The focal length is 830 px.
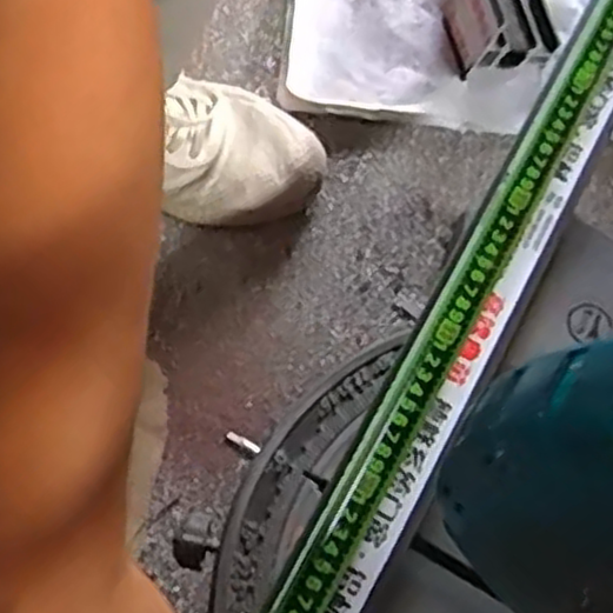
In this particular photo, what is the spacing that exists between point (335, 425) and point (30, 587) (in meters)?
0.217

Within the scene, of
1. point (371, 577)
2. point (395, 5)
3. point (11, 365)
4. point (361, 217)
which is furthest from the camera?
point (395, 5)

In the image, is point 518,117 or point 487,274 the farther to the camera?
point 518,117

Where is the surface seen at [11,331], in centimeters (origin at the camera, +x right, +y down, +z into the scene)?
(-9.5, 0.8, 26.4)

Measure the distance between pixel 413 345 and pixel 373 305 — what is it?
0.125m

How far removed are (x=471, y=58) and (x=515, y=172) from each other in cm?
17.6

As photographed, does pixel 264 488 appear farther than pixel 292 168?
No

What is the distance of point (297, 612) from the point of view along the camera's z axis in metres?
0.421

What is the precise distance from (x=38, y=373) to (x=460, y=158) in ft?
1.480

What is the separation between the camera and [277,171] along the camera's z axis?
597mm

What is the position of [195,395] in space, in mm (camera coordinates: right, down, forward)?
(-77, 62, 575)

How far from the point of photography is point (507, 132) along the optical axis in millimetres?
656

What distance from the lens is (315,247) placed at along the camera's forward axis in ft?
2.030

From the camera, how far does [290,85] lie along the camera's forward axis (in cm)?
65.4

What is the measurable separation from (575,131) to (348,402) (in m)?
0.224

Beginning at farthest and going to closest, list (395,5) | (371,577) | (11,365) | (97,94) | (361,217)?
(395,5), (361,217), (371,577), (11,365), (97,94)

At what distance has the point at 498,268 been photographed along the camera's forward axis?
499 millimetres

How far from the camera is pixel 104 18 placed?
236 millimetres

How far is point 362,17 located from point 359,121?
9.9 cm

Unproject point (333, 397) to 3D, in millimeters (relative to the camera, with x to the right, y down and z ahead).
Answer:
(16, 54, 496)

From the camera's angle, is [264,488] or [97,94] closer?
[97,94]

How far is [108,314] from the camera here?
28.3cm

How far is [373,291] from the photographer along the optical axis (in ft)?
2.002
